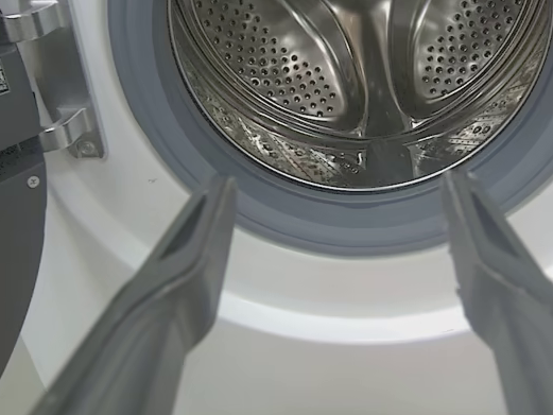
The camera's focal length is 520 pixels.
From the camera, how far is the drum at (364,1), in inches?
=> 26.3 inches
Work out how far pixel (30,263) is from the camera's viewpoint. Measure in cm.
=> 37.0 centimeters
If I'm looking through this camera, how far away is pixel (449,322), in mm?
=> 436 millimeters
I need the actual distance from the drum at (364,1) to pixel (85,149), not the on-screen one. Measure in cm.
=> 43.6 centimeters
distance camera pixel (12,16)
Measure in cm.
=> 31.4 centimeters
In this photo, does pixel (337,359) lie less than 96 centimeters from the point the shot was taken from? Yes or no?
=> yes
